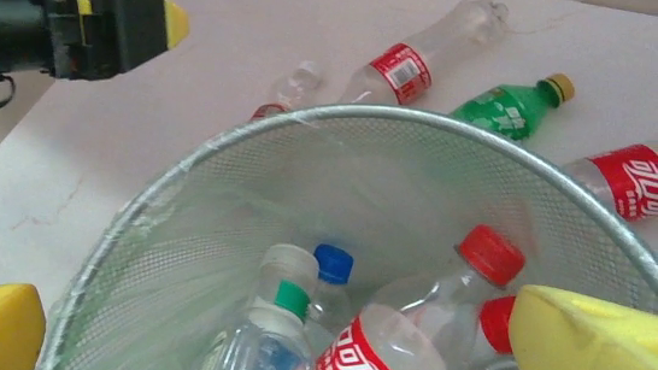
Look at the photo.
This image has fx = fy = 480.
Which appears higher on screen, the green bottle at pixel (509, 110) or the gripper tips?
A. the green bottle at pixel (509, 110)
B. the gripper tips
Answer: A.
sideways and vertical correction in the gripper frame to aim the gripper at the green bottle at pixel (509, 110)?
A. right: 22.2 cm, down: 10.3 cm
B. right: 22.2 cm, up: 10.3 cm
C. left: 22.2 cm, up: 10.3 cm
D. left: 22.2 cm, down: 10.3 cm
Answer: A.
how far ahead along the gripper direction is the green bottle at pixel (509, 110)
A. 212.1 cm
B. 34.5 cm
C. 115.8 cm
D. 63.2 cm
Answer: B.
